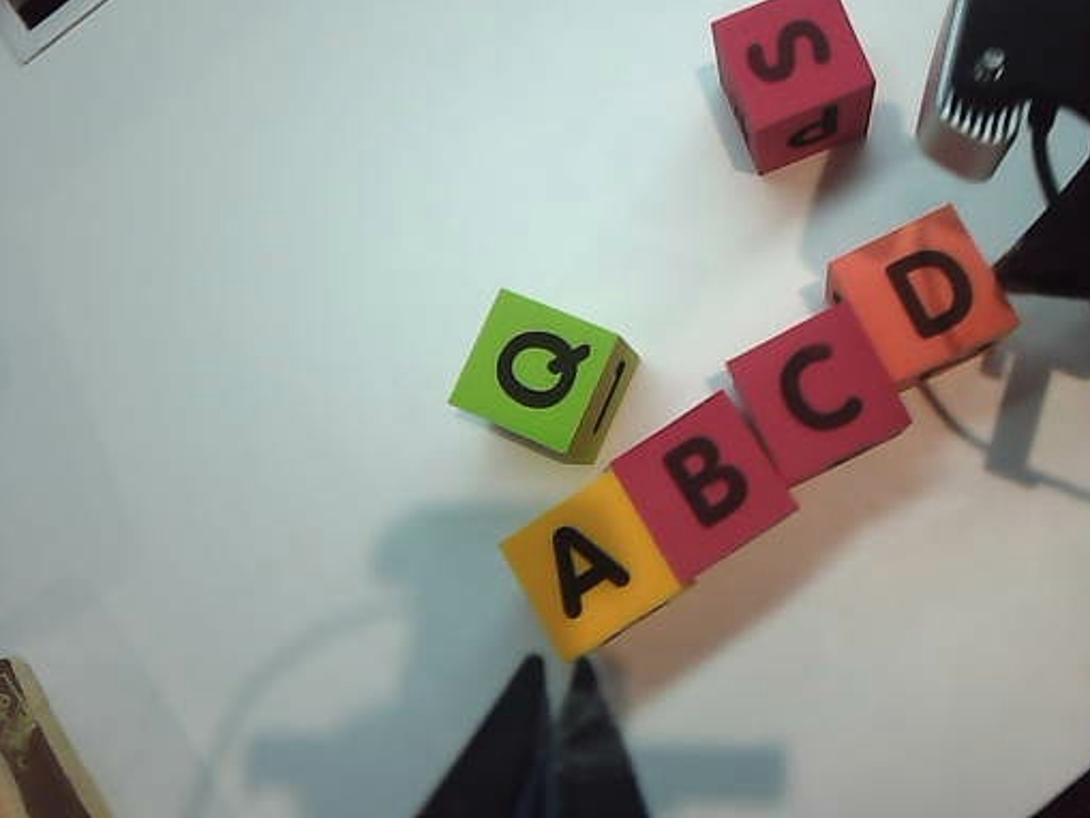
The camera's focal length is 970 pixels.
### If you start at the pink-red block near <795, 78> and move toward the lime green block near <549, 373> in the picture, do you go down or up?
Down.

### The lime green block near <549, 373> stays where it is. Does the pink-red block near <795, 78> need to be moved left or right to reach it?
Left.

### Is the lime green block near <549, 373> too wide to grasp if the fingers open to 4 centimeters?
Yes.

